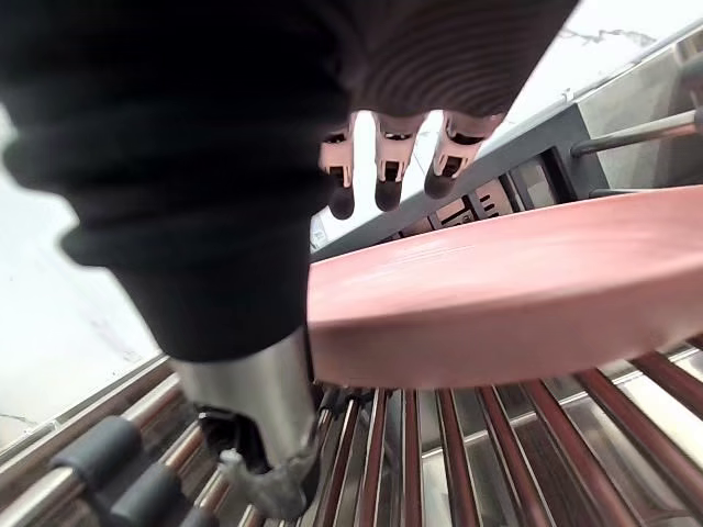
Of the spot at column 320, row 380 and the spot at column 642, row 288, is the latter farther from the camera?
No.
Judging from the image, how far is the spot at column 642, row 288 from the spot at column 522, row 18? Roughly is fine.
Just about 5 cm.
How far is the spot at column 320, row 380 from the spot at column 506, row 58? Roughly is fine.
Roughly 8 cm.
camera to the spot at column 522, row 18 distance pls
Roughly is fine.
Estimated at 5 cm.
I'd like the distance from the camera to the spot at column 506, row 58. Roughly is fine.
6 cm, roughly.
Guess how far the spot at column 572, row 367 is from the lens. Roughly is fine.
Its depth is about 7 cm.
